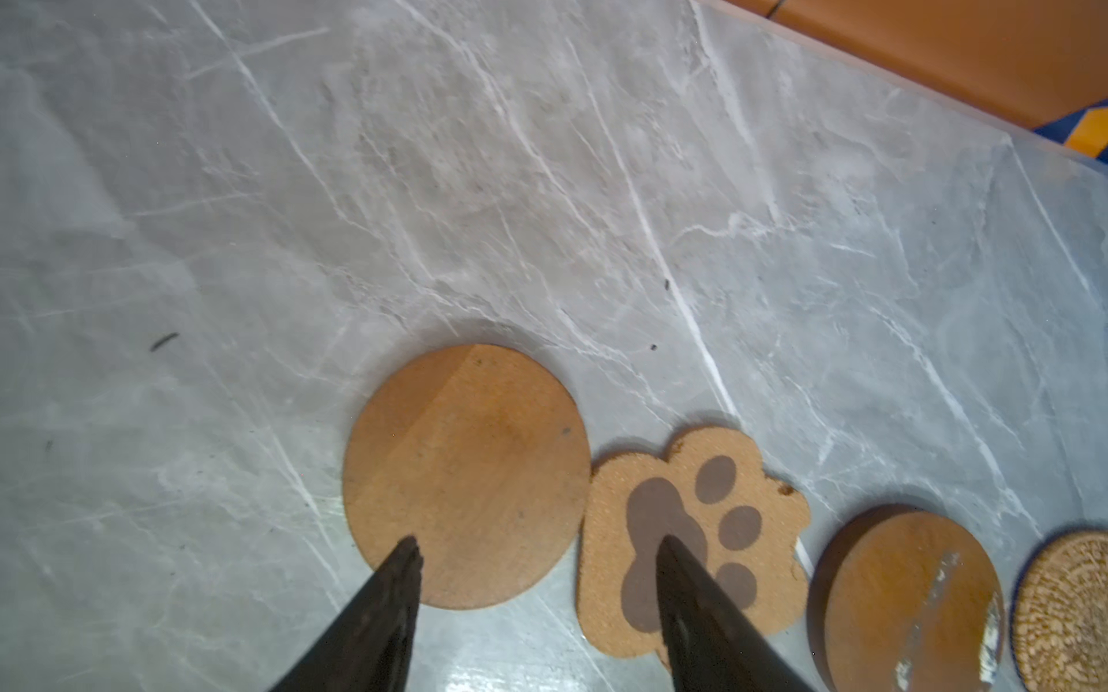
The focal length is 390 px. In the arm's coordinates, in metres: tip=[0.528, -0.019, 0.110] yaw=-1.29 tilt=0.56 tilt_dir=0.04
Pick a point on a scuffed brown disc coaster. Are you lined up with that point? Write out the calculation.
Scuffed brown disc coaster: at (467, 450)
Where the gripper would land: (509, 474)
Gap right in the picture: about -0.019 m
Gap up in the picture: about 0.011 m
Picture right, in the arm's axes = (cos(yaw), sin(yaw)) = (cos(-1.29), sin(-1.29)) = (0.277, -0.961)
Picture up, in the arm's axes = (-sin(yaw), cos(yaw)) = (0.961, 0.277)
Move = gap right * picture right + gap up * picture up = -0.019 * (0.277, -0.961) + 0.011 * (0.961, 0.277) = (0.005, 0.021) m
Goal = tip + move = (0.528, -0.019) + (0.005, 0.021) = (0.533, 0.002) m
Distance to move = sqrt(0.005^2 + 0.021^2) = 0.022 m
Lined up (within 0.02 m)? 0.022 >= 0.02, so no
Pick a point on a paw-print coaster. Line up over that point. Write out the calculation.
Paw-print coaster: at (706, 496)
Where the gripper would land: (509, 474)
Gap right in the picture: about 0.097 m
Gap up in the picture: about -0.016 m
Picture right, in the arm's axes = (cos(yaw), sin(yaw)) = (cos(-1.29), sin(-1.29)) = (0.277, -0.961)
Picture up, in the arm's axes = (-sin(yaw), cos(yaw)) = (0.961, 0.277)
Move = gap right * picture right + gap up * picture up = 0.097 * (0.277, -0.961) + (-0.016) * (0.961, 0.277) = (0.011, -0.098) m
Goal = tip + move = (0.528, -0.019) + (0.011, -0.098) = (0.539, -0.117) m
Distance to move = sqrt(0.011^2 + (-0.098)^2) = 0.099 m
Lined up before the move (within 0.02 m)? 0.099 >= 0.02, so no
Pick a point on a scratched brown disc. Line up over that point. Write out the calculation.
Scratched brown disc: at (906, 606)
Where the gripper would land: (509, 474)
Gap right in the picture: about 0.203 m
Gap up in the picture: about -0.071 m
Picture right, in the arm's axes = (cos(yaw), sin(yaw)) = (cos(-1.29), sin(-1.29)) = (0.277, -0.961)
Picture up, in the arm's axes = (-sin(yaw), cos(yaw)) = (0.961, 0.277)
Move = gap right * picture right + gap up * picture up = 0.203 * (0.277, -0.961) + (-0.071) * (0.961, 0.277) = (-0.012, -0.215) m
Goal = tip + move = (0.528, -0.019) + (-0.012, -0.215) = (0.516, -0.234) m
Distance to move = sqrt((-0.012)^2 + (-0.215)^2) = 0.215 m
Lined up before the move (within 0.02 m)? 0.215 >= 0.02, so no
